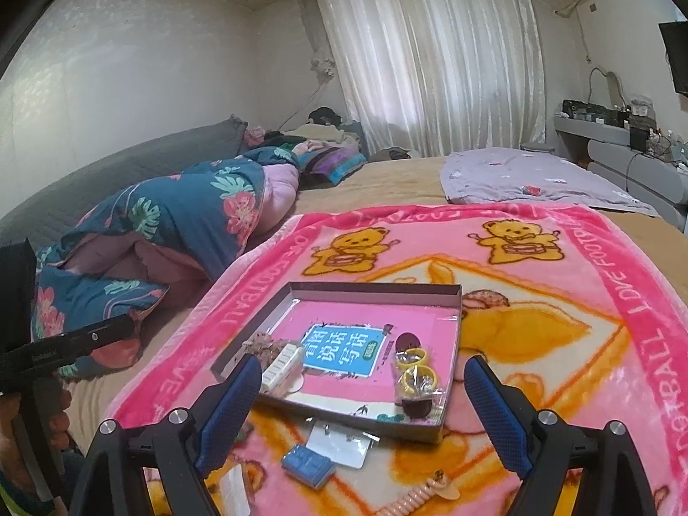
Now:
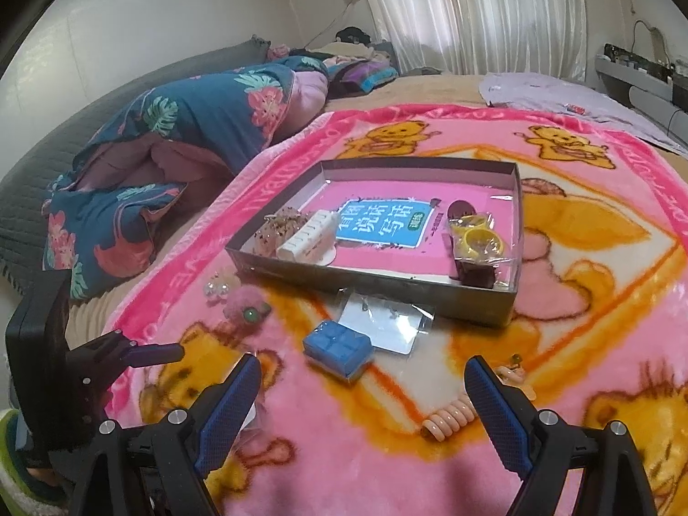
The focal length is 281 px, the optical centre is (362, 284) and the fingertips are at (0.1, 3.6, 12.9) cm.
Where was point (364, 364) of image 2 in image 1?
[327, 476]
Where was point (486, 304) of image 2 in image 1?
[418, 432]
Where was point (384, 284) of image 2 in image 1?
[341, 417]
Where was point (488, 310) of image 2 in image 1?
[422, 435]
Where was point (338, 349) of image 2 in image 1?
[307, 468]
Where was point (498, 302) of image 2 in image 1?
[429, 431]
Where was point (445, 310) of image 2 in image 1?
[389, 434]
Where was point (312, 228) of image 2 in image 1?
[282, 363]
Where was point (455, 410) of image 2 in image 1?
[393, 509]
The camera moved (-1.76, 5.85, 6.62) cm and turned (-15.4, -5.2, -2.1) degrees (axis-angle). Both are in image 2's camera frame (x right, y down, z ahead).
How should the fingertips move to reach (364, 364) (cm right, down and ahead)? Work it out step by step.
Same point in image 1: (327, 476)
Lens distortion: too large to triangulate
Estimated depth ≈ 19.0 cm
Right of the camera ≈ 0.1 cm
Down from the camera ≈ 5.6 cm
From the fingertips = (right, down, depth) − fingertips = (0.1, 5.6, 19.0) − (0.1, 3.6, 12.9) = (0.0, 2.0, 6.1) cm
Between the fingers? no
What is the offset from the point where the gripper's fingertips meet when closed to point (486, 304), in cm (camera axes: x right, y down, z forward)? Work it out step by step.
Same point in image 1: (418, 432)
Lens distortion: large, but it has little effect on this depth
Corrected for the turn = (418, 432) rotated by (15.4, 5.2, 2.1) degrees = (435, 350)
Disparity in x = 435 − 486 = -51 px
Pixels from centre = 435 − 362 = 73 px
Depth = (focal length × move right − pixels from centre × move ahead) ÷ disparity = (281 × (-1.76) − 73 × 6.62) ÷ (-51) = (-494.56 − 483.26) ÷ (-51) = -977.82 ÷ (-51) = 19.2 cm
Right of the camera ≈ 9.2 cm
Down from the camera ≈ 1.5 cm
From the fingertips = (right, down, depth) − fingertips = (9.2, 1.5, 19.2) − (0.1, 3.6, 12.9) = (9.1, -2.1, 6.3) cm
Between the fingers? no
